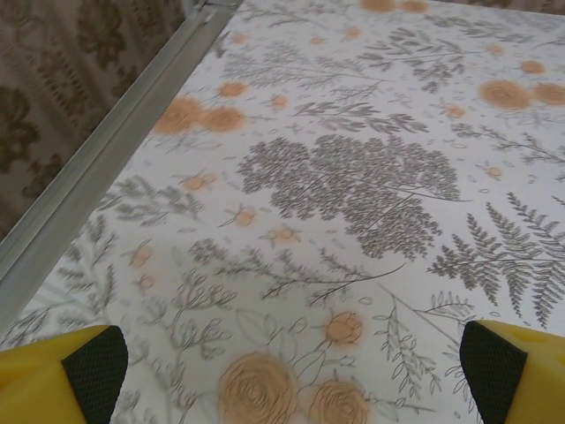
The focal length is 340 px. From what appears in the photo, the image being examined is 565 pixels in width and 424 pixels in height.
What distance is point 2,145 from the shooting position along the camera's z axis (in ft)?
0.849

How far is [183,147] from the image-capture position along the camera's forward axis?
26.6 centimetres

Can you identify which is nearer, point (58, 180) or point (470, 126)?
point (470, 126)

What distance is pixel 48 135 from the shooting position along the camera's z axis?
0.970ft

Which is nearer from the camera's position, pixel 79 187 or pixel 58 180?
pixel 79 187

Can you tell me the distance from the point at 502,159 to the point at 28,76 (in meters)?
0.371

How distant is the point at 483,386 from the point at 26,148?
339 millimetres

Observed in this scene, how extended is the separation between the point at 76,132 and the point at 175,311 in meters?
0.229

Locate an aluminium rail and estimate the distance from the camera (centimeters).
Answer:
[97, 168], 27.1 centimeters

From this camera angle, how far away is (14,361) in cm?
7.2

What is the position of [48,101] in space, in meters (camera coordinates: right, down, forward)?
(-0.201, -0.094, 0.288)

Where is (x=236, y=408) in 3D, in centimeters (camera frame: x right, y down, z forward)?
(-2.4, 9.6, 16.8)

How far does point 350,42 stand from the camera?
0.343m

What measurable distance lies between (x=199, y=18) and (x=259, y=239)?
320mm

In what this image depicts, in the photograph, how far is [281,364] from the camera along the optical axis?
0.179 meters

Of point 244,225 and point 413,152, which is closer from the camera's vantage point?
point 244,225

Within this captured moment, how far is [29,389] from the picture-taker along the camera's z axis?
63 mm

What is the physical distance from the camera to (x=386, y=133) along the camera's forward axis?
0.271 m
